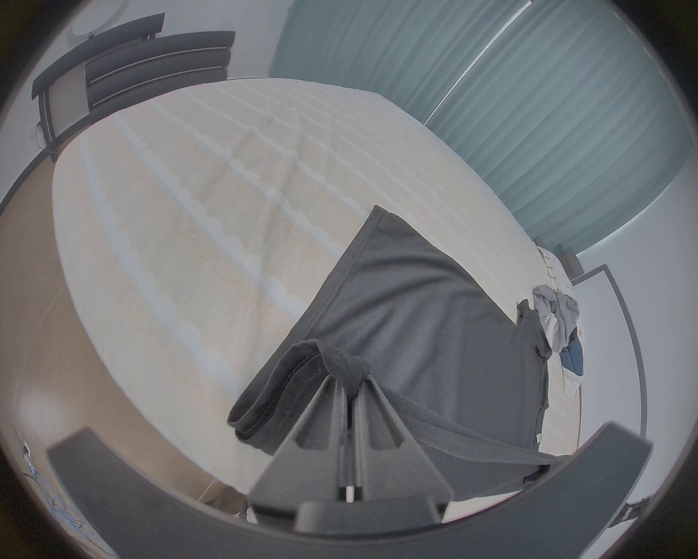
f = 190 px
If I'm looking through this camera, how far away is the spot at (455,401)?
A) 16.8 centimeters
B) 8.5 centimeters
A
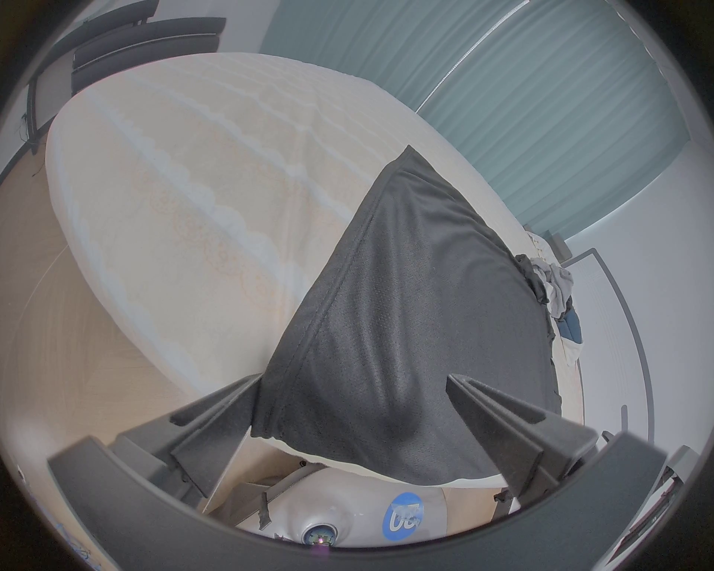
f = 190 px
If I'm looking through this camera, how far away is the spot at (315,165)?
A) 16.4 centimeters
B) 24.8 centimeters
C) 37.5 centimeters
A
